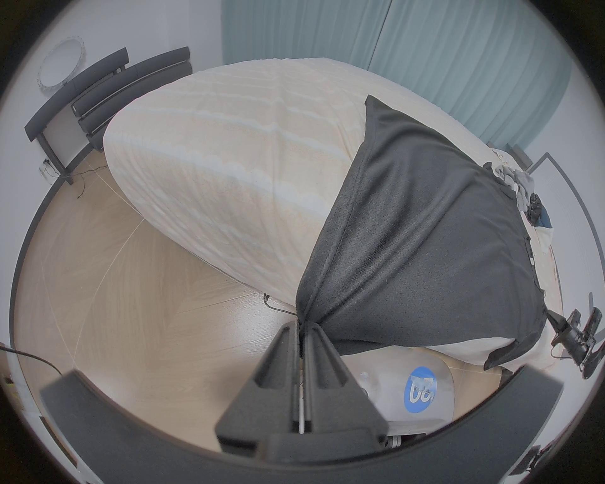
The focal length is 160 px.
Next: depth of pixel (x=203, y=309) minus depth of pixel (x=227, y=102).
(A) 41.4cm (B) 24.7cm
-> (B)
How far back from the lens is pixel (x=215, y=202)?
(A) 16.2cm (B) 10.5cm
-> (A)
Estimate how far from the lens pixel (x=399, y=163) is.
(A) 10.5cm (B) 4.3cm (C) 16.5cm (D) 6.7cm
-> (C)
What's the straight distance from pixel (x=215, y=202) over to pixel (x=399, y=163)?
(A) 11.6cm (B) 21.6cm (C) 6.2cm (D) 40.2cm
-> (B)
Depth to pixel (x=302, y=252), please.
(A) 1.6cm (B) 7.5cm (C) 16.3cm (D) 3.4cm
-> (C)
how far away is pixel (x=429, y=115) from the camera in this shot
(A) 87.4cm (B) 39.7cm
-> (B)
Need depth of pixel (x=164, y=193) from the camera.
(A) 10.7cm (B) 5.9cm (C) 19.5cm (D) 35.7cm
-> (C)
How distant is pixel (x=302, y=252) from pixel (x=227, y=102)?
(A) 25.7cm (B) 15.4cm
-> (A)
